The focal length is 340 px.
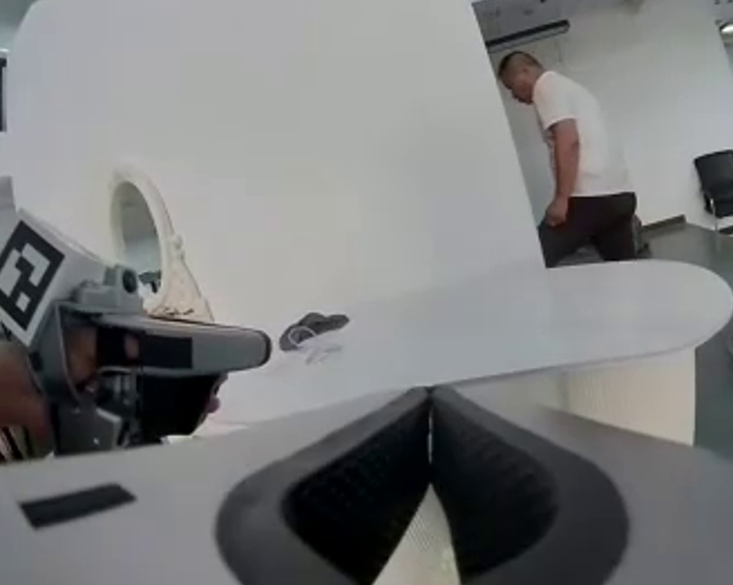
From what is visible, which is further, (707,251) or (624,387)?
(707,251)

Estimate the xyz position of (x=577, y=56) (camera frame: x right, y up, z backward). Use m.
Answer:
(2.148, 2.398, -2.493)

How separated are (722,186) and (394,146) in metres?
3.593

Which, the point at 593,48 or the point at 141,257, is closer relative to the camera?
the point at 141,257

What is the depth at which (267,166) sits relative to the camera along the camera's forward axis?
3.888ft

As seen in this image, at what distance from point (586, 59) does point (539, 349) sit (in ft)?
12.098

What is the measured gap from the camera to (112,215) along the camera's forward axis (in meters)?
1.666

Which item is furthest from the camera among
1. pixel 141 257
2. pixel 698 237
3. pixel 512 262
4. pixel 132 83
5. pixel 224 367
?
pixel 698 237

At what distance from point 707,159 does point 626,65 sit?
132.2 centimetres

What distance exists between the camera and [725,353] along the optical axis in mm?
1070

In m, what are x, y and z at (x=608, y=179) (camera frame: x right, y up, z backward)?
(0.956, 0.420, -1.066)

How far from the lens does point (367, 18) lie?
2.799ft

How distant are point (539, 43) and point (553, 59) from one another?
22.8cm

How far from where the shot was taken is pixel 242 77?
3.630 ft

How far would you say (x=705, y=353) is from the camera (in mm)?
1152

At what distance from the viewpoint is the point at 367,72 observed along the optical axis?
0.917 meters

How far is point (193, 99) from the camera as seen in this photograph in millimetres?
1238

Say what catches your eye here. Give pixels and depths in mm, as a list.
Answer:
- table [562,302]: 659 mm
